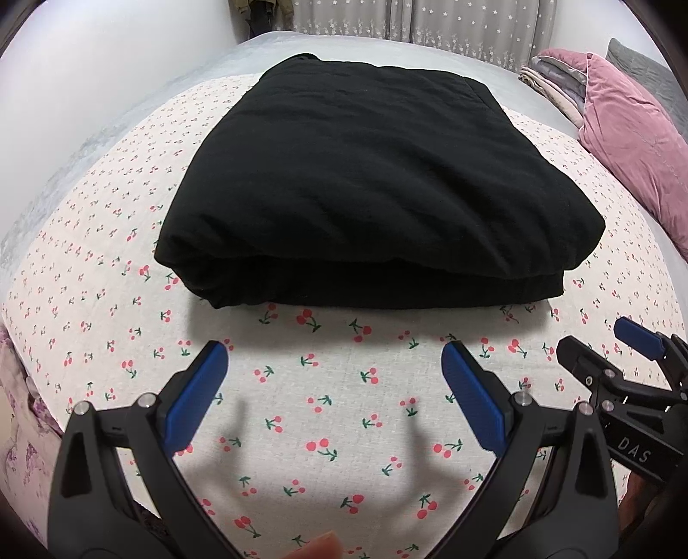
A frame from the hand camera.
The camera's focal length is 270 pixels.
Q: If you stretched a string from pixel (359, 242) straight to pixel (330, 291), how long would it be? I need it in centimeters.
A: 5.1 centimetres
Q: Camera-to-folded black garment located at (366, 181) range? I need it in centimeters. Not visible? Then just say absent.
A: 11.2 centimetres
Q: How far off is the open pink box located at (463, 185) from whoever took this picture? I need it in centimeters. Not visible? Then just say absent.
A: absent
